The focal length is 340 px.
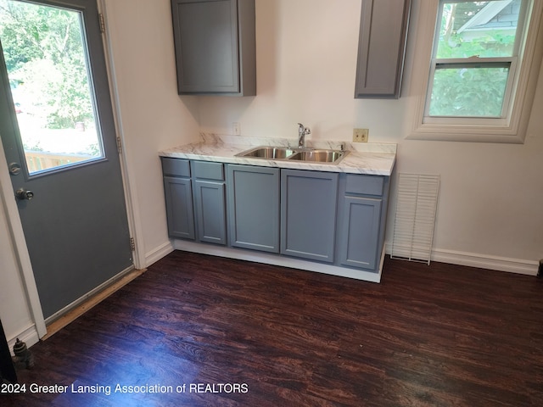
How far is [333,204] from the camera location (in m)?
2.56

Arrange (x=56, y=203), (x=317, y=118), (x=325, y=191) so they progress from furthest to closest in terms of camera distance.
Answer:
(x=317, y=118), (x=325, y=191), (x=56, y=203)

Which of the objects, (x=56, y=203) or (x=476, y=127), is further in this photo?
(x=476, y=127)

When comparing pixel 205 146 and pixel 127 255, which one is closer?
pixel 127 255

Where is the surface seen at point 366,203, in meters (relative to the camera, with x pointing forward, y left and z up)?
(2.46, -0.69, 0.00)

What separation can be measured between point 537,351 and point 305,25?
9.15 feet

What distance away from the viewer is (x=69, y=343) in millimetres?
2039

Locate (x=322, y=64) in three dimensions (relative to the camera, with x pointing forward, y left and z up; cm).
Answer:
(289, -43, 118)

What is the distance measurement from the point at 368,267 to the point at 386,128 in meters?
1.17

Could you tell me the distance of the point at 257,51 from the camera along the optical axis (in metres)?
3.05

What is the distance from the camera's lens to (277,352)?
1.98 m

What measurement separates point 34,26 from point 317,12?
199cm

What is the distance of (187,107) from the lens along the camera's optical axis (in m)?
3.24

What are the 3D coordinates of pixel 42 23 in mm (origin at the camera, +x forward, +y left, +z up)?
(1970, 1317, 1038)

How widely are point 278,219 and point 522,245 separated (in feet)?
6.54

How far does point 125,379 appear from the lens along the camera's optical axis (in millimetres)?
1798

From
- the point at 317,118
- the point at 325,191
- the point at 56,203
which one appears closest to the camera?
the point at 56,203

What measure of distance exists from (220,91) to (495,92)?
2184mm

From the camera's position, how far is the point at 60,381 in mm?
1779

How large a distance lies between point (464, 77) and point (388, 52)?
72 cm

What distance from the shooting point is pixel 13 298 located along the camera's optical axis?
6.27ft

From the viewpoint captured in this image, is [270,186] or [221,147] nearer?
[270,186]

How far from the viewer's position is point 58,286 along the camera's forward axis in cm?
220
